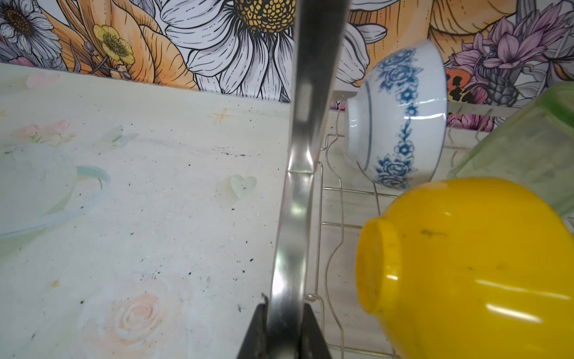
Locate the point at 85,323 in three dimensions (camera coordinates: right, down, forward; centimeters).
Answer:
(-17.2, 11.4, 17.8)

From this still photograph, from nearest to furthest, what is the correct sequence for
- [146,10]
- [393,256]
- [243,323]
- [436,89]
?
[393,256] < [436,89] < [243,323] < [146,10]

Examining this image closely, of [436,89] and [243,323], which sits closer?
[436,89]

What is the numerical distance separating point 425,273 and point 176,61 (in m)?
0.450

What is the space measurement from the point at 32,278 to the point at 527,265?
0.348 m

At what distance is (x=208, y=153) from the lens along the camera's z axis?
0.992 feet

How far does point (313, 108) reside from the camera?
0.070 m

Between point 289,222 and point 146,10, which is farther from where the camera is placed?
point 146,10

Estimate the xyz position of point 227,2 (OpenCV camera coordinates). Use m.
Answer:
(-0.083, -0.229, 0.316)

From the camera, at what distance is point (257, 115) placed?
0.359 m

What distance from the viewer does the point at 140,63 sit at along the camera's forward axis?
403 mm

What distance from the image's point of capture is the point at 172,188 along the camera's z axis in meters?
0.264

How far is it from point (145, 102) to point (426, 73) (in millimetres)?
390

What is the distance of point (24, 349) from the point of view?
0.165 metres

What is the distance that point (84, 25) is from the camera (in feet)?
1.211

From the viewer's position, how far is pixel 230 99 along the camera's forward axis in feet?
1.238

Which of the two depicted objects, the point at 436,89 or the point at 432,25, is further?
the point at 432,25

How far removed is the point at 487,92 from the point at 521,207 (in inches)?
14.19

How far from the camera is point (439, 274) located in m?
0.091

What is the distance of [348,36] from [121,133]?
349 millimetres

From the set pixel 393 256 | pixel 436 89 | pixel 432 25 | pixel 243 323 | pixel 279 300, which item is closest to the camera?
pixel 279 300

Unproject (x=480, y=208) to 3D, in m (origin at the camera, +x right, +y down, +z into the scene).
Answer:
(0.084, 0.012, 0.097)

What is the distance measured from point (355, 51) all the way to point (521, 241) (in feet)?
1.056
